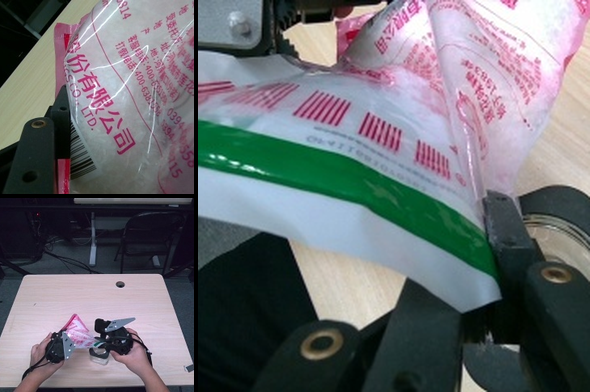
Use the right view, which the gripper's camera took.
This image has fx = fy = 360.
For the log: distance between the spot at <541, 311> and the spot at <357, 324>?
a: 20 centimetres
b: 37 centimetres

a: 20 centimetres

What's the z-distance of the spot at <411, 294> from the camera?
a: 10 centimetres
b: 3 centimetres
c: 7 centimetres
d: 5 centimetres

c: 7 centimetres

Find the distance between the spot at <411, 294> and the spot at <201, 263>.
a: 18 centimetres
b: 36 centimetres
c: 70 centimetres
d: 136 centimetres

d: 136 centimetres

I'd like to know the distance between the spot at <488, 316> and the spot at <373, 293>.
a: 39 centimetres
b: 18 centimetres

b: 18 centimetres

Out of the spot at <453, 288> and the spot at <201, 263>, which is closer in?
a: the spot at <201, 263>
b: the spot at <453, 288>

b: the spot at <453, 288>

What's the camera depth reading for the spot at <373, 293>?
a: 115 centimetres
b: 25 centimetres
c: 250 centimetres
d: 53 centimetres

b: 25 centimetres

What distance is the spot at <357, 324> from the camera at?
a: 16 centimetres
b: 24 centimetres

b: 24 centimetres

